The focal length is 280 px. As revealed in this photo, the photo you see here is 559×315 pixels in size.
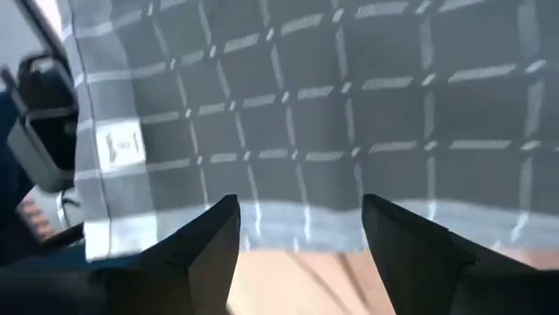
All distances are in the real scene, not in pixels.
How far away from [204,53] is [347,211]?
0.404 ft

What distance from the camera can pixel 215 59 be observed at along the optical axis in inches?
6.53

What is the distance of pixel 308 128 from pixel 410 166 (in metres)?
0.055

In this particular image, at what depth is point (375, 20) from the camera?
5.17 inches

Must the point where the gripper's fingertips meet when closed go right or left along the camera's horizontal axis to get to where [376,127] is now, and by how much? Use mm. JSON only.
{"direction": "right", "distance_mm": 39}

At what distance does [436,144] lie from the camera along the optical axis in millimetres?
136

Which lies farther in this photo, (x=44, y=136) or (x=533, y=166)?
(x=44, y=136)

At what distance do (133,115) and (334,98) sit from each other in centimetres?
13.5

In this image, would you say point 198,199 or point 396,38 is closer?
point 396,38

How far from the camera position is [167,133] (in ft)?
0.618

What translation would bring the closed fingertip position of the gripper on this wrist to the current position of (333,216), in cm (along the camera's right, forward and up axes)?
(2.1, 5.3, -1.5)

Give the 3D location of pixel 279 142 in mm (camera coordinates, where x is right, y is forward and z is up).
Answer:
(0, 164, 9)

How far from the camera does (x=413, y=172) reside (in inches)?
5.60

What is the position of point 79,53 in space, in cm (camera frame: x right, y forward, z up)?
(-14.0, 19.7, 7.3)

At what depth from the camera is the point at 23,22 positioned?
0.210 m

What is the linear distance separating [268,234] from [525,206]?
0.133 m

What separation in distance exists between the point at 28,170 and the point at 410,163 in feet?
0.717

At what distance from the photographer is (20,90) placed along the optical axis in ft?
0.589

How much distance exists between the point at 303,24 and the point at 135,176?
0.138 meters

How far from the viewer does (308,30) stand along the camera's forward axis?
0.143 metres

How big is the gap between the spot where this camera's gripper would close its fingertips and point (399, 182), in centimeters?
6.4

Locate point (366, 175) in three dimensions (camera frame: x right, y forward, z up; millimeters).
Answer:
(47, 151, -9)

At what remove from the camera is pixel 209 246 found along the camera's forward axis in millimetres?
66

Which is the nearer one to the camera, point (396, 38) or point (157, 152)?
point (396, 38)

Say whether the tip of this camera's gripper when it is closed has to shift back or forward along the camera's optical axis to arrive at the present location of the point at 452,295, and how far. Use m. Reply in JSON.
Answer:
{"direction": "back", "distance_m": 0.048}
